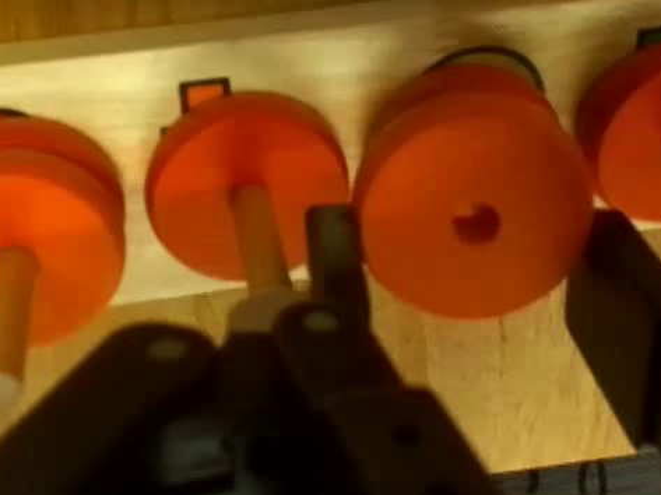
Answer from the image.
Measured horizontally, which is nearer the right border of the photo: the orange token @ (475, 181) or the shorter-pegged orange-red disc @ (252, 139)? the orange token
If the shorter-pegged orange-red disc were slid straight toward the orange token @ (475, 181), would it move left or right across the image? right
